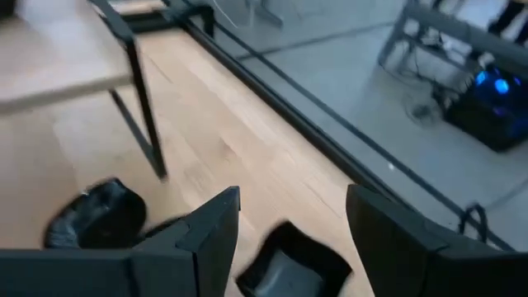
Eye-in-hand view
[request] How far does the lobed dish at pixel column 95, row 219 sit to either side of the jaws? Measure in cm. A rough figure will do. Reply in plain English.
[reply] Maybe 18 cm left.
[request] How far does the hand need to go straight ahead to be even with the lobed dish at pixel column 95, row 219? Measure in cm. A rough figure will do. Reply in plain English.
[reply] 12 cm.
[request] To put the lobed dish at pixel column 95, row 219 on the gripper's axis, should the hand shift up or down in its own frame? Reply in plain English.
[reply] In the end effector's frame, the vertical direction toward the lobed dish at pixel column 95, row 219 is down.
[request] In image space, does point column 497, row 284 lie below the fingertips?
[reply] Yes.
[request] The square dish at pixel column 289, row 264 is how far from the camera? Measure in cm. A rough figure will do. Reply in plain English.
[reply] It's roughly 27 cm from the lens.
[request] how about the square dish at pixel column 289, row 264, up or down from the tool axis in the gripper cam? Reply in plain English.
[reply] Shift down, then it points at the square dish at pixel column 289, row 264.
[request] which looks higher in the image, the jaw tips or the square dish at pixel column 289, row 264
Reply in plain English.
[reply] The jaw tips are higher in the image.
